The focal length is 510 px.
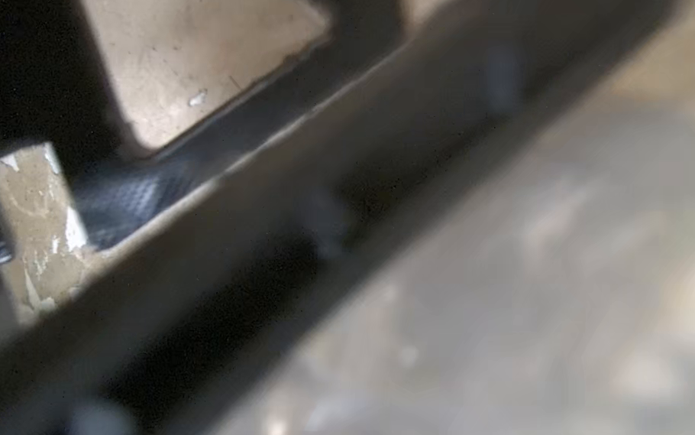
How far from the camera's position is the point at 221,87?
136 millimetres

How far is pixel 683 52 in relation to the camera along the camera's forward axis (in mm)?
77

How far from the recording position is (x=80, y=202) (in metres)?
0.104

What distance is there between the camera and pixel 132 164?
0.105m

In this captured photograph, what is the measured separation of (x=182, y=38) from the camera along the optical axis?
142mm
